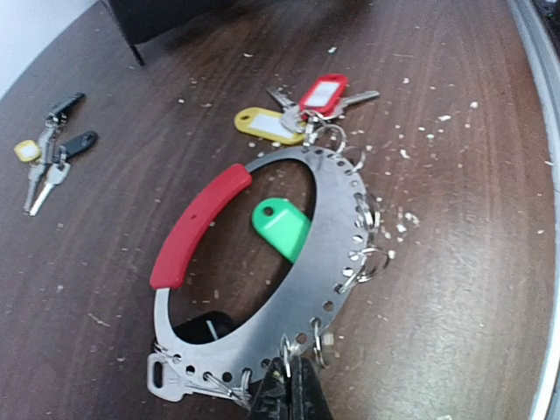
| jaw tips to the yellow tag located at (255, 122) forward along the approach axis | 12.6 centimetres |
| hand-cam up/down offset from the gripper axis to the silver key located at (57, 172) | Up by 4.1 centimetres |
| hand move to the red tag located at (321, 98) | Right by 1.8 centimetres; up by 8.2 centimetres; forward by 13.0 centimetres |
